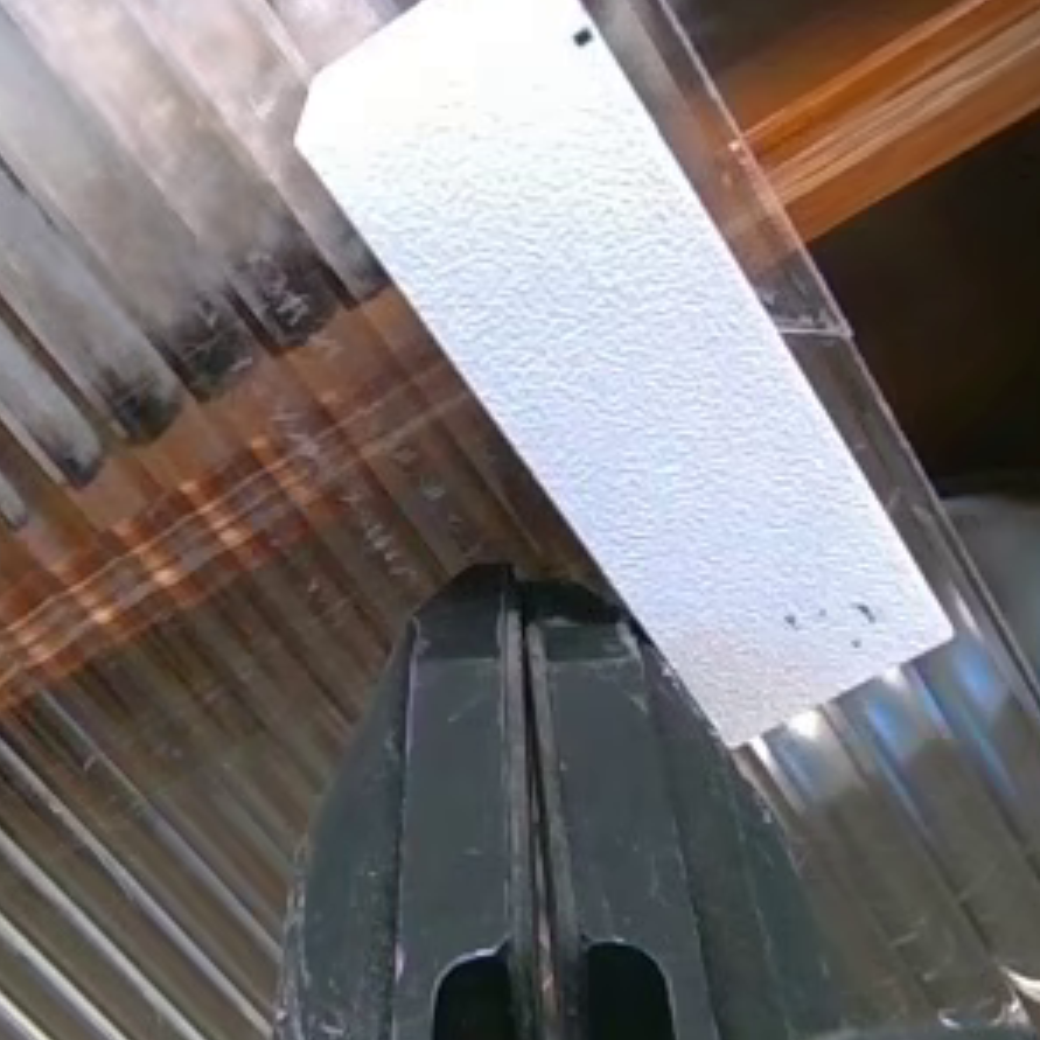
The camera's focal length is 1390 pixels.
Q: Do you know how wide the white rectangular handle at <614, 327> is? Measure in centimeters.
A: 1.9 centimeters.
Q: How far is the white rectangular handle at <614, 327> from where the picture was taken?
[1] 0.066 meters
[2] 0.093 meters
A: [2]
